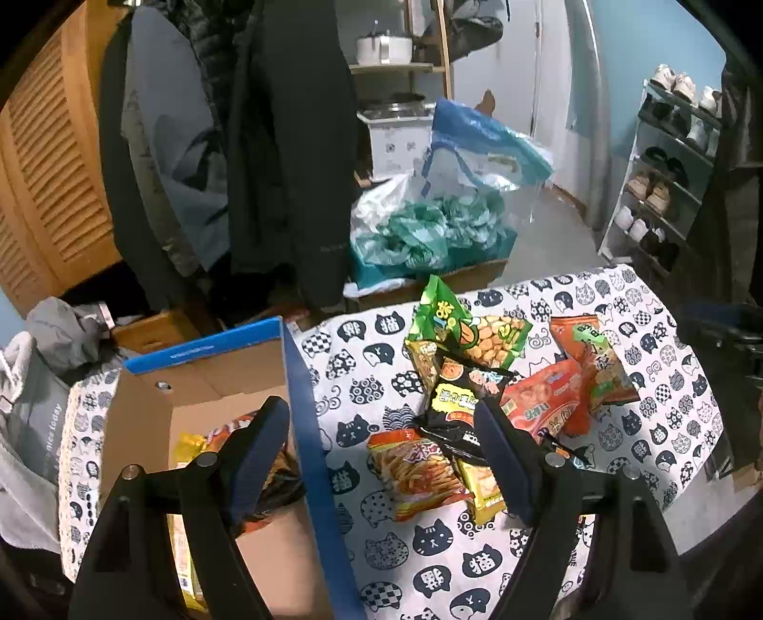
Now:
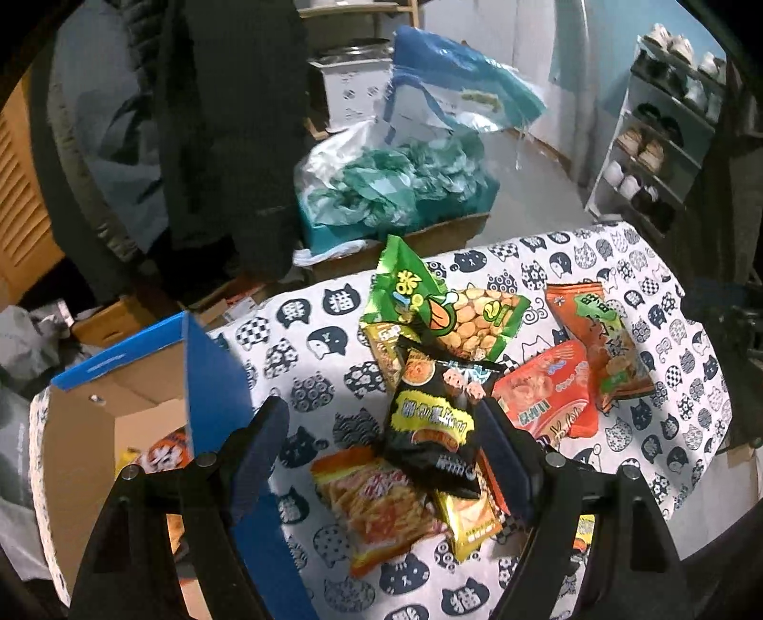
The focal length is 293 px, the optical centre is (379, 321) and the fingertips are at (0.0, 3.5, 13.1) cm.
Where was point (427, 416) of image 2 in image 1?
[457, 401]
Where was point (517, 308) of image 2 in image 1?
[523, 330]
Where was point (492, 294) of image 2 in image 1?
[505, 319]
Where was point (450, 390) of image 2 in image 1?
[473, 385]
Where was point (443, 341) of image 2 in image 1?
[469, 353]
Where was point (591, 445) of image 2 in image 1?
[585, 444]
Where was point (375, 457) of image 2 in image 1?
[417, 434]
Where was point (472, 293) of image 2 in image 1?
[490, 318]
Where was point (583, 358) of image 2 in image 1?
[577, 372]
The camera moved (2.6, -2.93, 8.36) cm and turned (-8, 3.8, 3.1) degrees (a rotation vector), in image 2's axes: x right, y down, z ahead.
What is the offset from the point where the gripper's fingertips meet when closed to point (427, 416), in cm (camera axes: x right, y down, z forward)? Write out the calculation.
Same point in image 1: (457, 401)
Lens distortion: small
With the camera's turn undone = (457, 401) rotated by (8, -3.8, -3.1) degrees = (438, 354)
Disparity in y = 354 − 416 = -62 px
Pixels from centre = 354 − 321 = 33 px
Depth = (focal length × move down − pixels from centre × move ahead) / disparity = (293 × (-2.93) − 33 × 8.36) / (-62) = (-858.49 − 275.88) / (-62) = -1134.37 / (-62) = 18.3 cm
Right of the camera ≈ 3.1 cm
Down from the camera ≈ 6.2 cm
From the fingertips = (right, down, depth) − fingertips = (3.1, 6.2, 18.3) − (0.0, 3.5, 13.1) = (3.1, 2.7, 5.2) cm
Between the fingers? no
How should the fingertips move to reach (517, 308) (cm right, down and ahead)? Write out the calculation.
Same point in image 1: (523, 330)
Lens distortion: small
With the camera's turn undone = (523, 330) rotated by (8, -3.8, -3.1) degrees = (500, 282)
Disparity in y = 282 − 308 = -26 px
Pixels from centre = 282 − 321 = -39 px
Depth = (focal length × move down − pixels from centre × move ahead) / disparity = (293 × (-2.93) − (-39) × 8.36) / (-26) = (-858.49 − (-326.04)) / (-26) = -532.45 / (-26) = 20.5 cm
Right of the camera ≈ 10.5 cm
Down from the camera ≈ -1.0 cm
From the fingertips = (right, down, depth) − fingertips = (10.5, -1.0, 20.5) − (0.0, 3.5, 13.1) = (10.5, -4.5, 7.4) cm
Between the fingers? no
